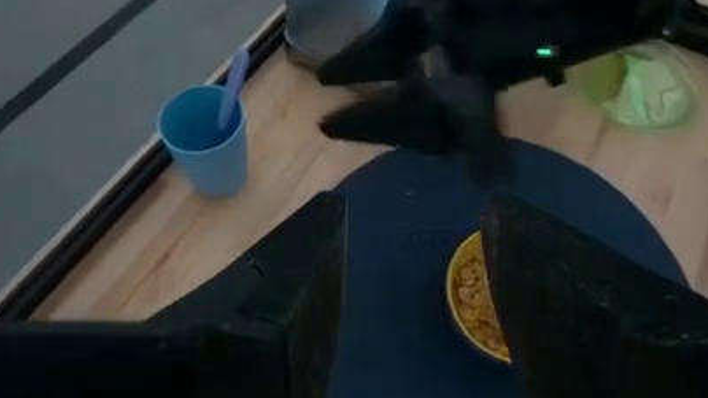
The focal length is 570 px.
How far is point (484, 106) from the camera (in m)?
0.27
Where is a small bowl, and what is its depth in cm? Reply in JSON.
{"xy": [451, 272], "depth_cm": 49.0}
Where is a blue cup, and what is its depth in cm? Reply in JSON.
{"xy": [221, 149], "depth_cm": 50.8}
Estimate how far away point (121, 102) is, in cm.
170.8
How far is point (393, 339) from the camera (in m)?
0.51
